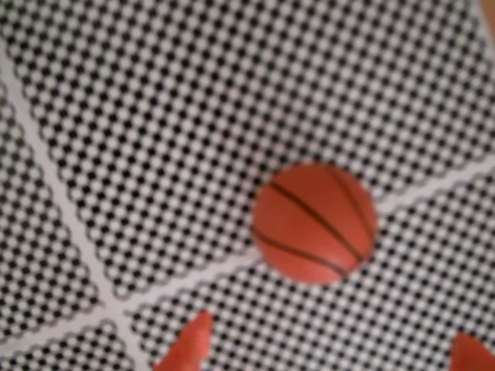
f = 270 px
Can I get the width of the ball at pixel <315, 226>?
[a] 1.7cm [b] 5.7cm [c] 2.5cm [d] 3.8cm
[b]
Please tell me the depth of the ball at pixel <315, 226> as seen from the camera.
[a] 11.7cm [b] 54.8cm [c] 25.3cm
[a]
